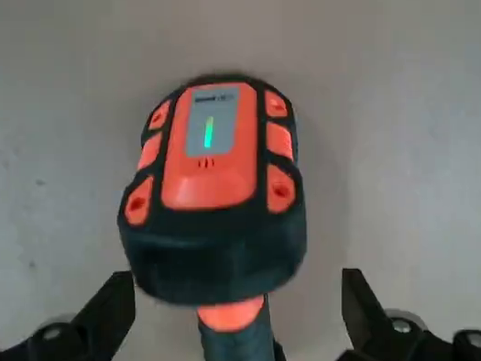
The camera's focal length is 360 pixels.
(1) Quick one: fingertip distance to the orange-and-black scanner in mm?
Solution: It measures 55 millimeters.
